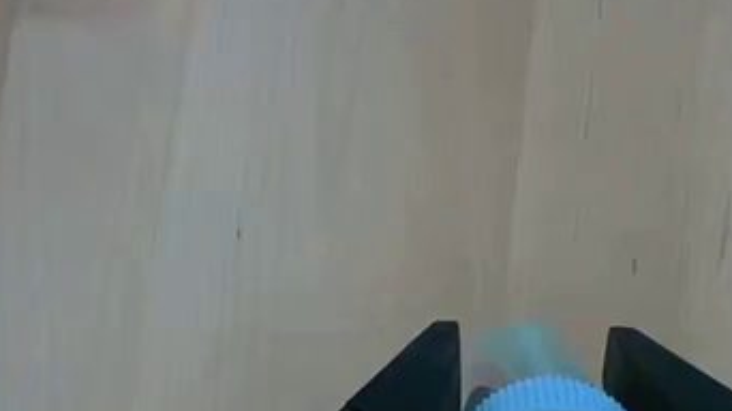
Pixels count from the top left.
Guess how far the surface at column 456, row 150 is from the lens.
0.186 metres.
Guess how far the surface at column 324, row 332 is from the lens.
0.184 metres.
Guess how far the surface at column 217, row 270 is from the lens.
0.190 metres.
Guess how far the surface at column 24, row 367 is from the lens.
0.193 metres.
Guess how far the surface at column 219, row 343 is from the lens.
0.187 metres.
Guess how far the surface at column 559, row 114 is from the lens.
0.184 metres.
